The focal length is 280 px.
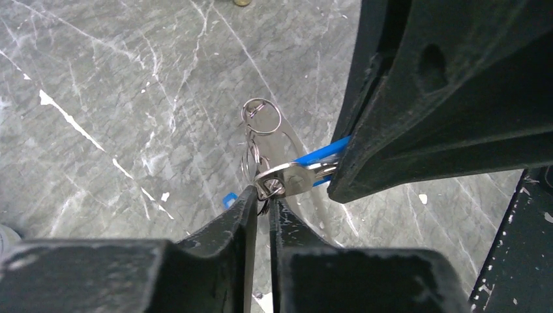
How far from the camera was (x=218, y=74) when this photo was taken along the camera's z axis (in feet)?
1.031

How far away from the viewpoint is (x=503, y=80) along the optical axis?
6.6 centimetres

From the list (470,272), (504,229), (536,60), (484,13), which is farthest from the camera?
(504,229)

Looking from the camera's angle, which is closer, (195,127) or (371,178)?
(371,178)

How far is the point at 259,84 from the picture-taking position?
0.314 metres

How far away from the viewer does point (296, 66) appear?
333mm

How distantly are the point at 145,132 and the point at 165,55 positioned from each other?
103mm

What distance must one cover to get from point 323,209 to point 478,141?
0.190 m

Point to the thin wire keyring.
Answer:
(250, 156)

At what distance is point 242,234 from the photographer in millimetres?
87

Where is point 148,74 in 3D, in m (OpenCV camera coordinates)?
(-0.138, -0.091, 0.304)

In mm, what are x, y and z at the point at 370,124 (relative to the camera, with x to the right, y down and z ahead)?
(26, -9, 77)

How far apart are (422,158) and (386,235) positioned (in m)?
0.178

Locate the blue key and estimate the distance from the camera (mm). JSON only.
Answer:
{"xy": [319, 156], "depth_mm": 102}

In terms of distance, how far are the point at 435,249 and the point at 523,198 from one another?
0.122 m

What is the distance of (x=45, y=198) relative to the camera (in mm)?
235

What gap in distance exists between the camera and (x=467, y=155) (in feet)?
0.299

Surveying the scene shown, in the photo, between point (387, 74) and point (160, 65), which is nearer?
point (387, 74)

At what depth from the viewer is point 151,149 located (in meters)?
0.265
